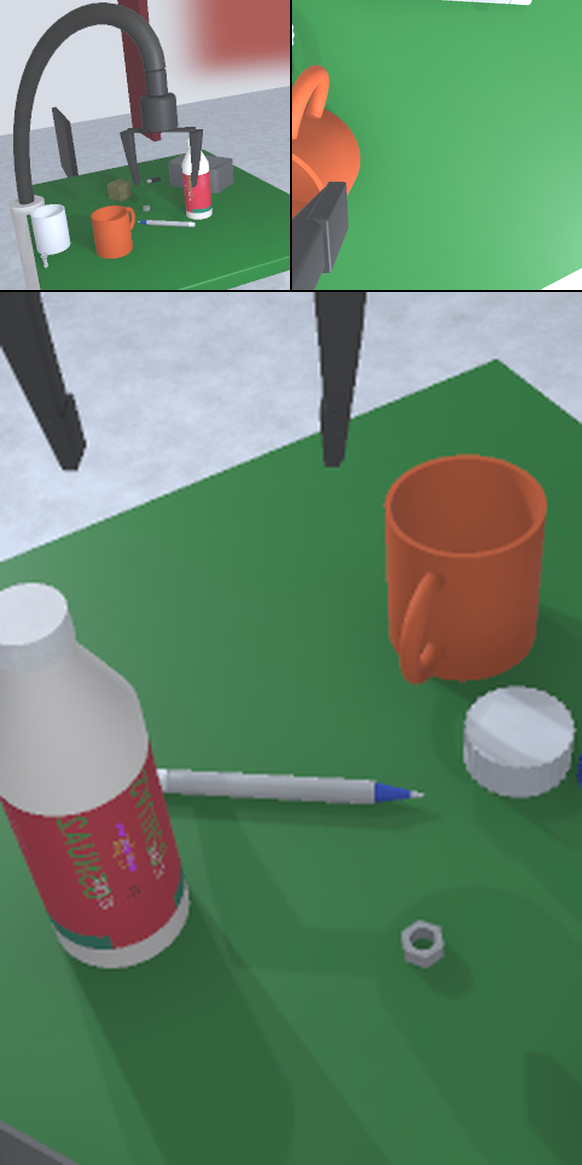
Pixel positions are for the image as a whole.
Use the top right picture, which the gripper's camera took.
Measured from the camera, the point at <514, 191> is 29.2 centimetres away.
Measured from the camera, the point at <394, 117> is 27.6 centimetres away.
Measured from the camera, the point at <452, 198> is 29.4 centimetres away.
